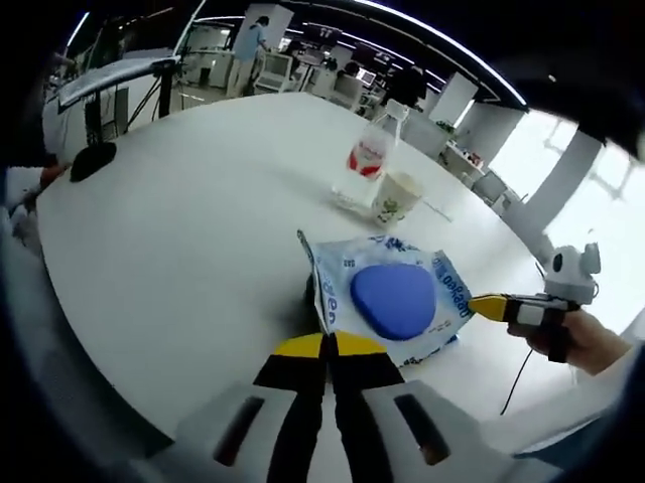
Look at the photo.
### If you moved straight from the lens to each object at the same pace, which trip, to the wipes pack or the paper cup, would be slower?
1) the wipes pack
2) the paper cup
2

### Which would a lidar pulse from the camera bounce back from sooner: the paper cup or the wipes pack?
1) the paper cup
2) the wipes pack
2

